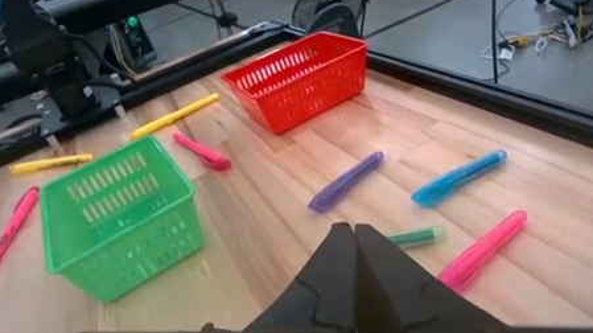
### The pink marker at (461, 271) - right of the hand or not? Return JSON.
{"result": true}

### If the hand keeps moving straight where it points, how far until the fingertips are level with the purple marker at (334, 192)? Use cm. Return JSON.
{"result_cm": 24}

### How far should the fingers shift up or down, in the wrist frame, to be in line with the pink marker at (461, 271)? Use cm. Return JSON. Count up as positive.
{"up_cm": -9}

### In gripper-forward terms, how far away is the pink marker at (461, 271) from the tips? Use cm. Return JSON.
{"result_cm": 13}

